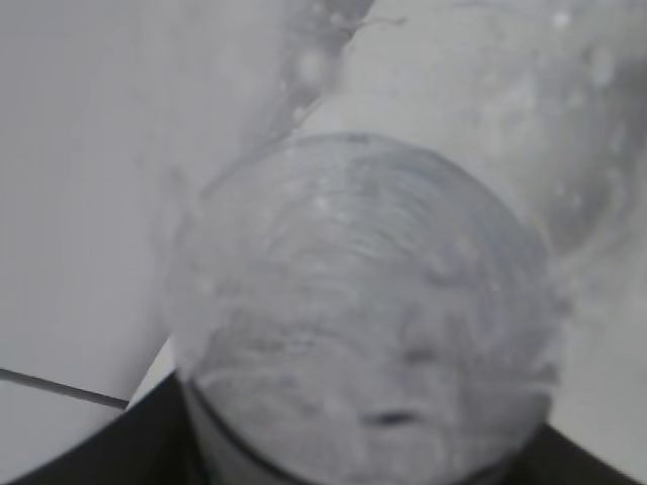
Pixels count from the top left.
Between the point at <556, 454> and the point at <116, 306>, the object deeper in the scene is the point at <116, 306>.
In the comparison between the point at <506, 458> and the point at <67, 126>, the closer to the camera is the point at <506, 458>.
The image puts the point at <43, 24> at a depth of 30.7 cm.
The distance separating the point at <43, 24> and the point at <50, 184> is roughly 9.8 cm.
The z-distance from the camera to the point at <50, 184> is 32.7 cm.
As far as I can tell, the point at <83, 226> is 34.6 cm from the camera.
